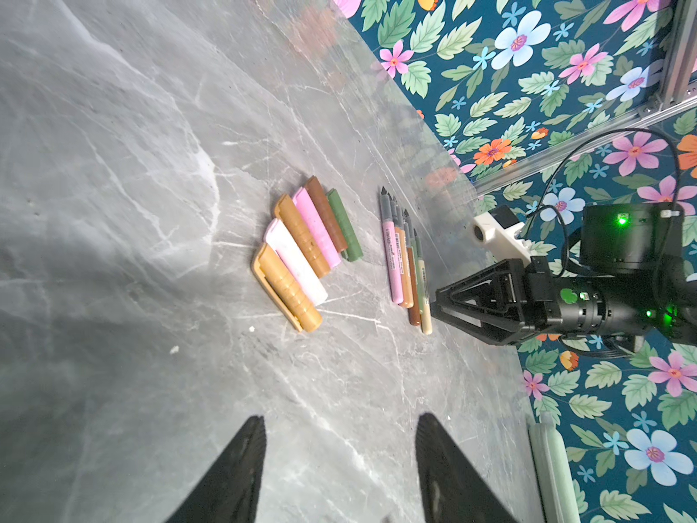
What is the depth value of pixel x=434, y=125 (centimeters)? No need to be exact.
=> 64 cm
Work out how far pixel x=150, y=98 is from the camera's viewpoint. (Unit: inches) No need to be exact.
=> 6 in
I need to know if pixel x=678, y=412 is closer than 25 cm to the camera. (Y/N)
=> N
